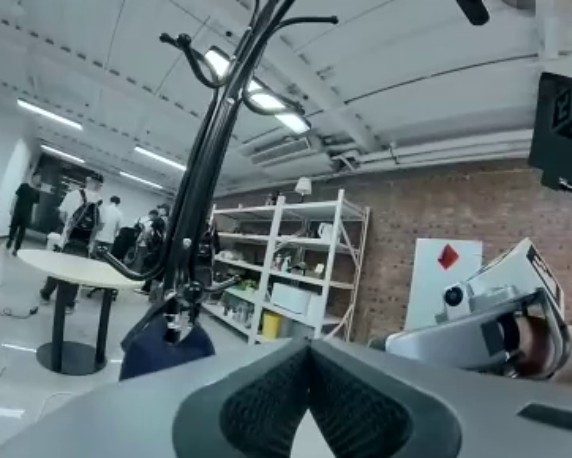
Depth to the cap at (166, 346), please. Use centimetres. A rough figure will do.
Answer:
24cm
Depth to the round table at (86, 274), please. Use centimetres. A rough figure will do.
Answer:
134cm
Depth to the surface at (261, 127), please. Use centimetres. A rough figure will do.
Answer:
302cm
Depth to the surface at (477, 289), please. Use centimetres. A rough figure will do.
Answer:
17cm
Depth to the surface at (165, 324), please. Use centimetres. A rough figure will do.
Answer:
26cm
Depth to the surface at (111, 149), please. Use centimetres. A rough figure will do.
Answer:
449cm
